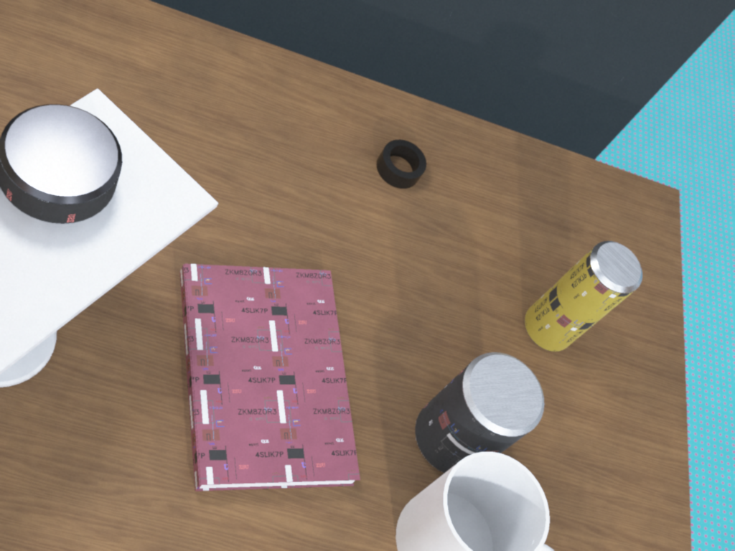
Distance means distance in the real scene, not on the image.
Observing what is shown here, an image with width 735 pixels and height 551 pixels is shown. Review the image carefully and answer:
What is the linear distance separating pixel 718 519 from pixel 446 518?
3.996ft

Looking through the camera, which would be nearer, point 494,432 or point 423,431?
point 494,432

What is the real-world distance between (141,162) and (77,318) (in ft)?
0.529

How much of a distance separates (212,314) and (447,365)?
0.751ft

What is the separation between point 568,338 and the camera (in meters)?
1.026

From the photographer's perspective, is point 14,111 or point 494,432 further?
point 14,111

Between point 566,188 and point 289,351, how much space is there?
1.319 feet

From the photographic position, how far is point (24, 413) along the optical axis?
845 mm

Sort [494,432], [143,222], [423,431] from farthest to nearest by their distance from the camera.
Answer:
[423,431] > [494,432] > [143,222]

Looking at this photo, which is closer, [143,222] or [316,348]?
[143,222]

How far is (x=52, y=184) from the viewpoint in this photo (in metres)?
0.744

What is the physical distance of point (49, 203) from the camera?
0.743 metres

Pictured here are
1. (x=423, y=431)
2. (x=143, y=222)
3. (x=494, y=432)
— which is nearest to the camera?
(x=143, y=222)

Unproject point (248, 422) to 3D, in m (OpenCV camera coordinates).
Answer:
(-0.098, 0.121, 0.890)

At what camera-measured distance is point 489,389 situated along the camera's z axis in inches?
34.46

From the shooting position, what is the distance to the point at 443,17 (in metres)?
1.328

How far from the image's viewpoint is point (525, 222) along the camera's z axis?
1.125 metres

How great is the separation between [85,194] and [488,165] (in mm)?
516

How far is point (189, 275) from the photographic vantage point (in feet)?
3.069

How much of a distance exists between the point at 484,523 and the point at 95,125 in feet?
1.534

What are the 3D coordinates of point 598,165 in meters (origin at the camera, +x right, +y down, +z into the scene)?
(0.259, -0.123, 1.204)

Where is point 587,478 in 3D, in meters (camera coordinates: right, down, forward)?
(0.204, 0.188, 1.001)

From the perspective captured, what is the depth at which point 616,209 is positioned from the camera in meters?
1.180
